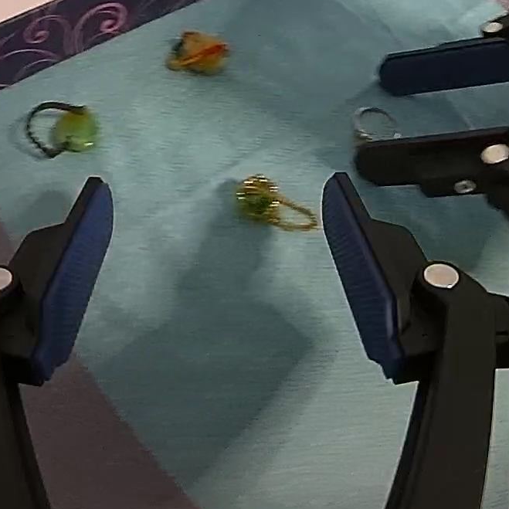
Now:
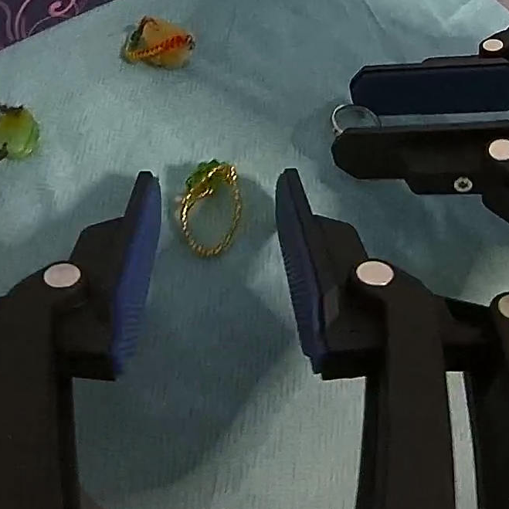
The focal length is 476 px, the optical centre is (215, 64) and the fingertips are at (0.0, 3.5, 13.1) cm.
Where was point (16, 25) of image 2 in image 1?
[75, 39]
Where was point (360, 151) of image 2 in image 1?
[378, 161]
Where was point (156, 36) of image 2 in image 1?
[196, 46]
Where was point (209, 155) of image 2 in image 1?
[247, 148]
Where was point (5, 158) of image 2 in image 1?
[68, 150]
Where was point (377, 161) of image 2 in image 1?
[393, 168]
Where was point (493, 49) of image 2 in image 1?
[494, 30]
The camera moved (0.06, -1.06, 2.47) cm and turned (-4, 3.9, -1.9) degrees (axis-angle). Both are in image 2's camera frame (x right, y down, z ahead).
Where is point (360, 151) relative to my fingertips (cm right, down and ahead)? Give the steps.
Same point in image 1: (378, 161)
Lens distortion: noticeable, but triangulation still works here
Without the rotation = (378, 161) rotated by (4, -3.9, 1.9) degrees = (338, 130)
Parallax in x = 338 - 360 = -22 px
Pixels from centre = 338 - 215 = 123 px
Depth = (focal length * move right - pixels from centre * move ahead) / parallax = (476 * 0.06 - 123 * 2.47) / (-22) = (28.56 - 303.81) / (-22) = -275.25 / (-22) = 12.5 cm
Right of the camera: about 4.0 cm
Down from the camera: about 2.4 cm
From the fingertips = (right, down, depth) - fingertips = (4.0, 2.4, 12.5) - (0.0, 3.5, 13.1) = (4.0, -1.1, -0.6) cm
Would closing now pinch that exact spot? maybe
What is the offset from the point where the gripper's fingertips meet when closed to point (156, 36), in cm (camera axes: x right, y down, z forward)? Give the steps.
Same point in image 1: (196, 46)
Lens distortion: small
Without the rotation = (196, 46) rotated by (4, -3.9, 1.9) degrees = (164, 11)
Parallax in y = 11 - 36 = -25 px
Pixels from centre = 11 - 64 = -53 px
Depth = (focal length * move down - pixels from centre * move ahead) / parallax = (476 * (-1.06) - (-53) * 2.47) / (-25) = (-504.56 - (-130.91)) / (-25) = -373.65 / (-25) = 14.9 cm
Right of the camera = (x - centre x) * depth / focal length = (156 - 215) * 14.9 / 476 = -1.8 cm
Down from the camera = (y - centre y) * depth / focal length = (36 - 64) * 14.9 / 476 = -0.9 cm
From the fingertips = (right, down, depth) - fingertips = (-1.8, -0.9, 14.9) - (0.0, 3.5, 13.1) = (-1.8, -4.4, 1.8) cm
Would closing now pinch that exact spot? no
